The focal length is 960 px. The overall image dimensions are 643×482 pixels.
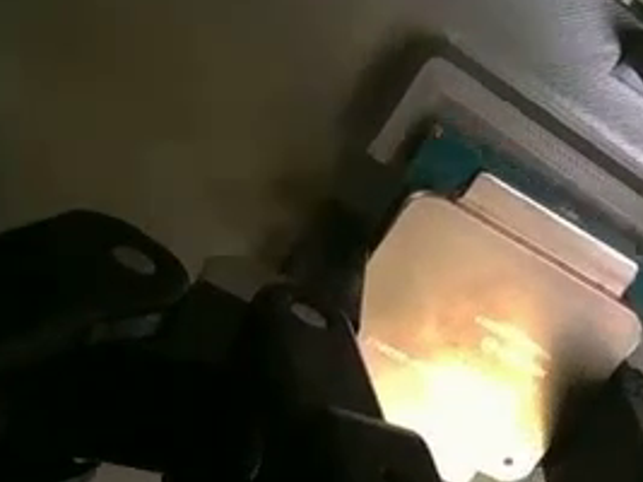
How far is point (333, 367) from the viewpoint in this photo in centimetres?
10.8

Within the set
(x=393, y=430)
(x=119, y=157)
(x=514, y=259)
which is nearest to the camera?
(x=393, y=430)

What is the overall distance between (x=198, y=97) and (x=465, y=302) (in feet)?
0.17

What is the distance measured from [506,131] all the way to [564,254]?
2.0 centimetres

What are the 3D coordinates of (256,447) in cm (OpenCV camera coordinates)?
(-0.7, 2.2, 10.2)

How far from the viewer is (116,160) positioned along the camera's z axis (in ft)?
0.53

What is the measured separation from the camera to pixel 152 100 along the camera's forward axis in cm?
15.5

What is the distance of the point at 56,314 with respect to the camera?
0.10 metres

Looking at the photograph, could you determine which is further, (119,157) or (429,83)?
(119,157)

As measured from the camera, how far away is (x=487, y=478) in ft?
0.50

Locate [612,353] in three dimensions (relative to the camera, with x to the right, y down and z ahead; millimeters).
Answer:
(44, 17, 141)

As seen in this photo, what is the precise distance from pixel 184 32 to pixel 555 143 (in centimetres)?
5.8

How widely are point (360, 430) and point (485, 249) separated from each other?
0.05 m

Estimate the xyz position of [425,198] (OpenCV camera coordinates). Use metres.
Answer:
(0.014, -0.006, 0.133)

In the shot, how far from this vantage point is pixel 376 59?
149 mm

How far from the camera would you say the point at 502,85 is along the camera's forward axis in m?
0.14

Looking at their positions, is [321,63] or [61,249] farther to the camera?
[321,63]

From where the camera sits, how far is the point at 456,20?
0.14m

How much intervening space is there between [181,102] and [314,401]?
0.07 m

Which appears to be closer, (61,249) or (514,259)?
(61,249)

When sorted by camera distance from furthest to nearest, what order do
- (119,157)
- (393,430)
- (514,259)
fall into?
(119,157)
(514,259)
(393,430)

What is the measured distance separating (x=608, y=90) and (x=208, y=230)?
6.8 cm

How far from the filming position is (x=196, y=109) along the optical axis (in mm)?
155
